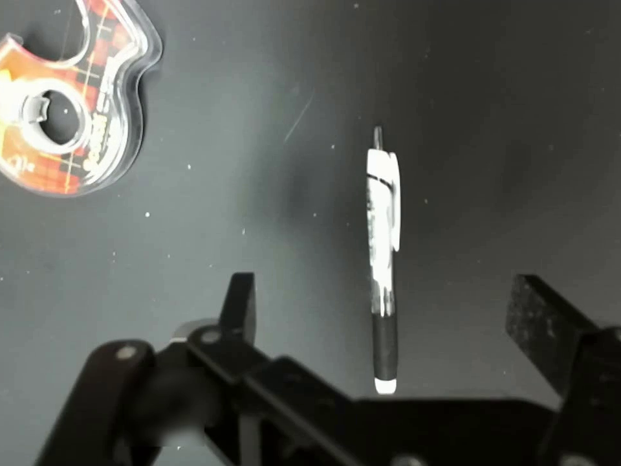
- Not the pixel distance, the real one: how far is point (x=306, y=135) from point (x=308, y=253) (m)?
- around 0.056 meters
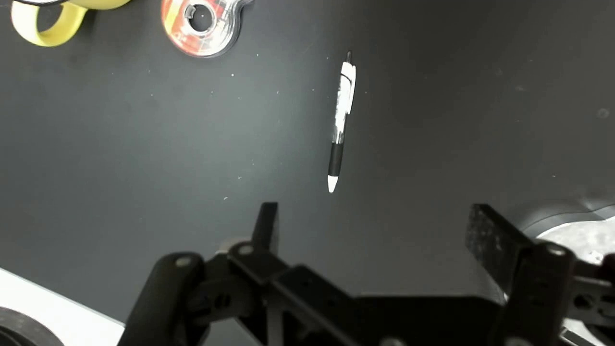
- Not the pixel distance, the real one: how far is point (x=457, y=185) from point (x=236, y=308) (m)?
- around 0.321 meters
